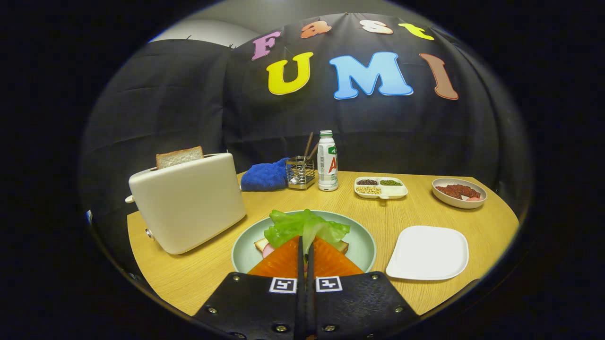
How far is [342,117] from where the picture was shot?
61.0 cm

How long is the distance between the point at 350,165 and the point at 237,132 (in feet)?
2.401

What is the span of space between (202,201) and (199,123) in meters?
0.911

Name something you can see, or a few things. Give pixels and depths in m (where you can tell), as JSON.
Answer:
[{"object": "bread", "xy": [261, 244], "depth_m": 0.213}, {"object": "leafy greens", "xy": [306, 226]}]

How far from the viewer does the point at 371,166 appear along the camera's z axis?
62.7 centimetres

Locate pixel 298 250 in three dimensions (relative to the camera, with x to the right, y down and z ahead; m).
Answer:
(-0.007, 0.068, 0.111)

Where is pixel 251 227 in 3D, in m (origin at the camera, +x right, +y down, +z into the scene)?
(-0.099, 0.106, 0.251)

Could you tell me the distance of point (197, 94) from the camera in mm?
709

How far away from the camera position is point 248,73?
0.756m

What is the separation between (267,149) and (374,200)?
65.2cm

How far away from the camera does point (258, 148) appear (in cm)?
85.8

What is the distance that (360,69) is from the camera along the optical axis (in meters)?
0.496

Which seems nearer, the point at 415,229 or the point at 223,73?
the point at 415,229

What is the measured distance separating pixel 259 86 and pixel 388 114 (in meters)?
0.730

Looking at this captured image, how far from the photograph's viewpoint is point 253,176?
51.6 cm

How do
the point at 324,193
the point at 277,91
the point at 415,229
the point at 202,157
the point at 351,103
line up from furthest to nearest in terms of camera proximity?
the point at 277,91, the point at 351,103, the point at 324,193, the point at 202,157, the point at 415,229

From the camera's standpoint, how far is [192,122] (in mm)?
752

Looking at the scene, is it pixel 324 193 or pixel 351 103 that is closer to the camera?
pixel 324 193
